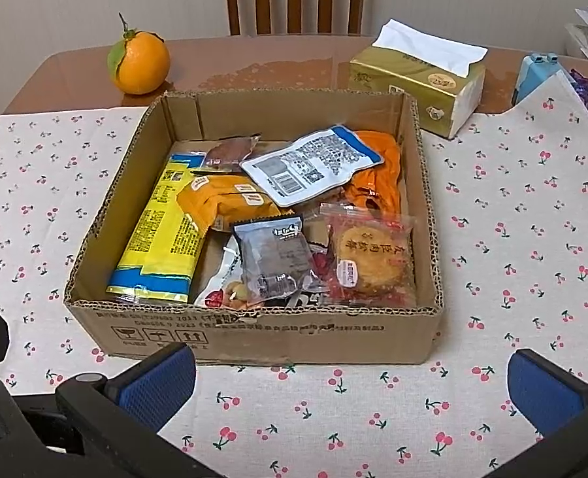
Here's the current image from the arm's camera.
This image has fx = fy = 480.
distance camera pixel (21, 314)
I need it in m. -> approximately 0.392 m
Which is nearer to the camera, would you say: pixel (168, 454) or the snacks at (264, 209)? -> pixel (168, 454)
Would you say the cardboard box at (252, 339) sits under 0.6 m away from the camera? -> yes
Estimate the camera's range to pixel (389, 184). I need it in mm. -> approximately 433 mm
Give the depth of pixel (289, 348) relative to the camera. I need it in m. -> approximately 0.326 m
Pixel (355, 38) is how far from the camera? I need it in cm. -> approximately 66.3 cm
